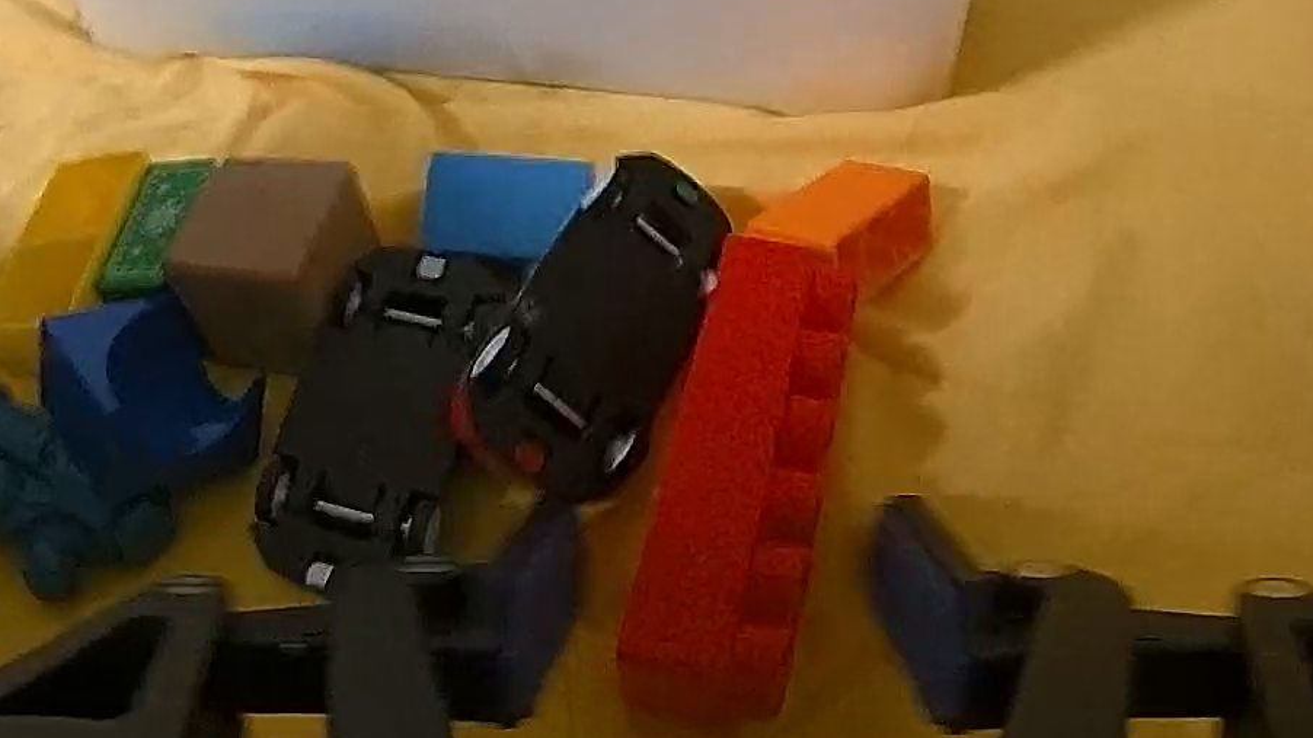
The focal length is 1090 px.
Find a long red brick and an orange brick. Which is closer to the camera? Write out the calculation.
Long red brick: pixel (746, 476), depth ~ 15.2 cm
Orange brick: pixel (855, 221), depth ~ 19.0 cm
Compare the depths: 15.2 < 19.0
Closer to the camera: long red brick
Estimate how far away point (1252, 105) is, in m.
0.235
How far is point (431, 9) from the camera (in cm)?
24.0
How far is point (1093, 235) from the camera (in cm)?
20.8
